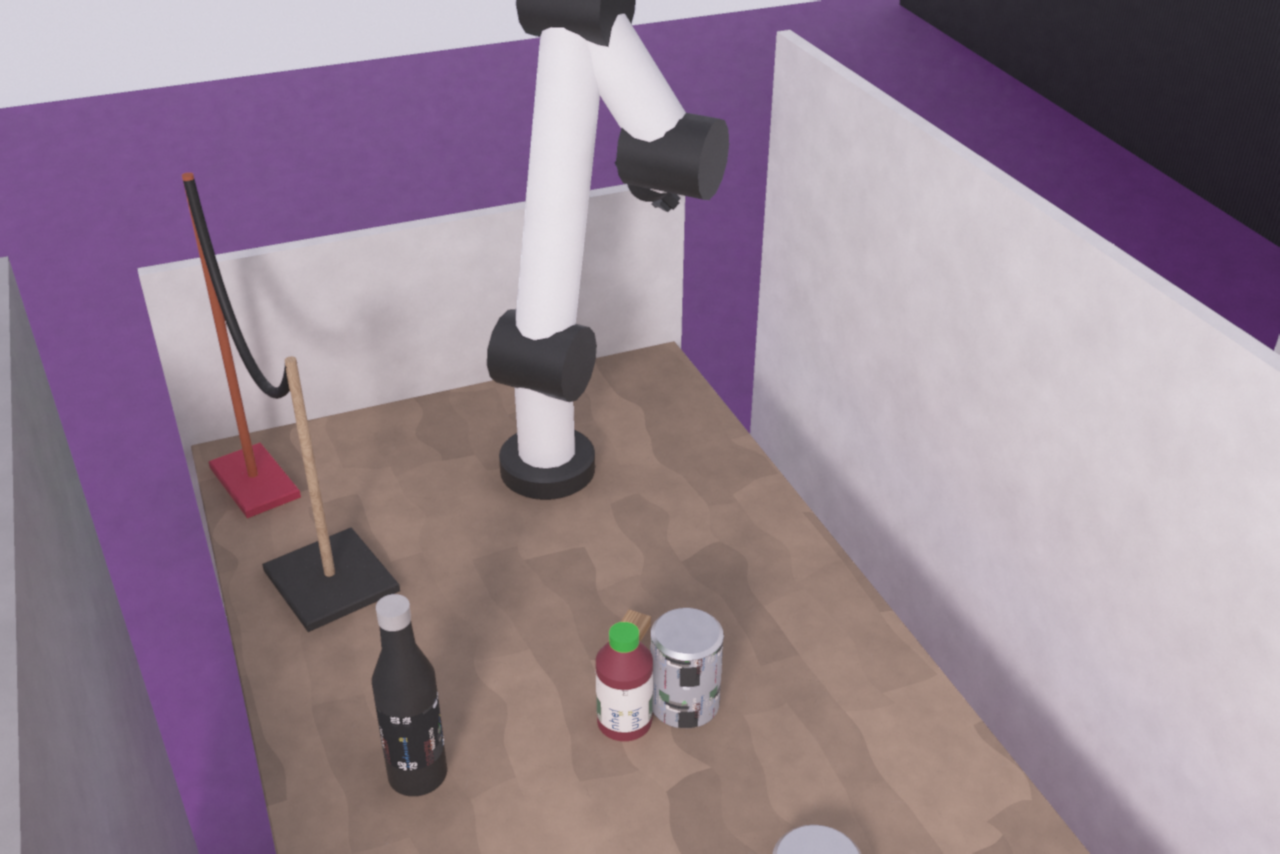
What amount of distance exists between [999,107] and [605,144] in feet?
5.185

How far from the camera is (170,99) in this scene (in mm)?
5063

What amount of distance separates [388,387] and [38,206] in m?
3.056

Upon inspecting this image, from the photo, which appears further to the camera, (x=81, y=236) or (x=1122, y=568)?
(x=81, y=236)

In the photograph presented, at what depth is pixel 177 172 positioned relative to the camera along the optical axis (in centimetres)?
451.3

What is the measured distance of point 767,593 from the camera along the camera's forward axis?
1513mm

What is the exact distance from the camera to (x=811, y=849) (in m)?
1.184

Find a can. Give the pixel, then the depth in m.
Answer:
[686, 667], 1.287 m

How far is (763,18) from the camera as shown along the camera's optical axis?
5886mm

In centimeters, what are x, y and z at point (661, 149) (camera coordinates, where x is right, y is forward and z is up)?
(2.5, 146.8, 31.8)

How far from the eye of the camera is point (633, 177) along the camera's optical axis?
59.23 inches

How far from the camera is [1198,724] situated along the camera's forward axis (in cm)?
126.9

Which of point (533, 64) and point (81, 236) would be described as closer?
point (81, 236)

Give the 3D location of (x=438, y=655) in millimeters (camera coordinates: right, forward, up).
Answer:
(-225, 1429, -255)

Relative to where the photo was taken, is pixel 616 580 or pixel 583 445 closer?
pixel 616 580

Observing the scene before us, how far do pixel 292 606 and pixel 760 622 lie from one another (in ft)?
1.766

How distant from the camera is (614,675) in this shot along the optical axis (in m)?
1.280

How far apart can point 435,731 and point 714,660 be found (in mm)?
285
